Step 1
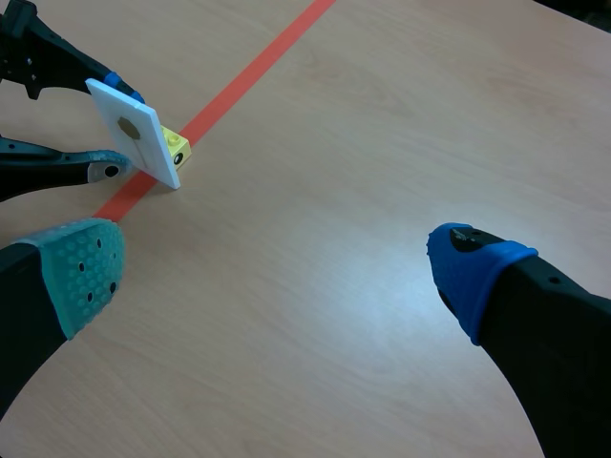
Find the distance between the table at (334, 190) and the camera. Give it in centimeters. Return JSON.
{"estimate_cm": 33.8}
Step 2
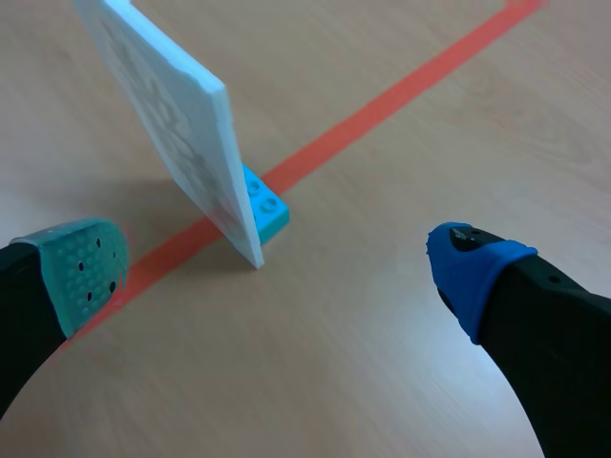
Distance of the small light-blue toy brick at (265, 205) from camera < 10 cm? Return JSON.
{"estimate": false}
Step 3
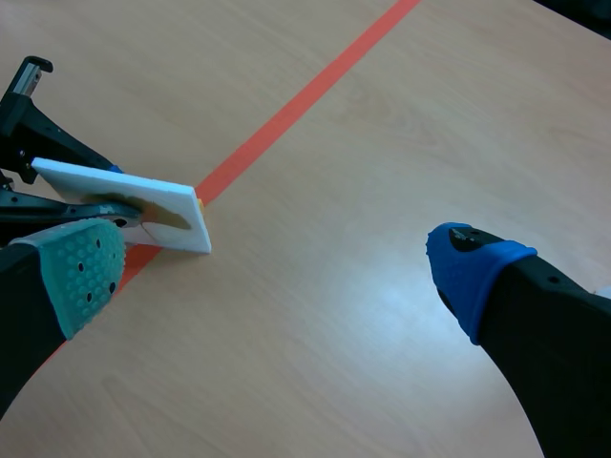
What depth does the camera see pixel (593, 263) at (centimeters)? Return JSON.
{"estimate_cm": 33.3}
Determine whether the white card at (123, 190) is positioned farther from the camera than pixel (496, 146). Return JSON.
{"estimate": false}
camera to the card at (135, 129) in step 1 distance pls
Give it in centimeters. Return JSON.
{"estimate_cm": 26.4}
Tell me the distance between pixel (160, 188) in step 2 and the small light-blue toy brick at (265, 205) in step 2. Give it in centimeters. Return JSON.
{"estimate_cm": 9.0}
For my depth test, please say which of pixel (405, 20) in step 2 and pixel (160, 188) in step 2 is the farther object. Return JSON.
{"estimate": "pixel (405, 20) in step 2"}
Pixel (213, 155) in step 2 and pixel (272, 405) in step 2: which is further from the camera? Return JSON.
{"estimate": "pixel (272, 405) in step 2"}
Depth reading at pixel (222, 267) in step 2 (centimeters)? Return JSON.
{"estimate_cm": 24.1}
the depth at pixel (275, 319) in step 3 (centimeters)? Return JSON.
{"estimate_cm": 28.8}
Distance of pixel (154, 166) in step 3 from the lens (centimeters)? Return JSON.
{"estimate_cm": 32.8}
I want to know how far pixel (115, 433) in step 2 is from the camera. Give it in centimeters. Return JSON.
{"estimate_cm": 20.4}
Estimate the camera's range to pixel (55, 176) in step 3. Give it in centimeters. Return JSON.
{"estimate_cm": 20.8}
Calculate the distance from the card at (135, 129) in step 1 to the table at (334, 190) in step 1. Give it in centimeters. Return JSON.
{"estimate_cm": 16.8}
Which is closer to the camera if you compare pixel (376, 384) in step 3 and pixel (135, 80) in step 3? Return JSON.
{"estimate": "pixel (376, 384) in step 3"}
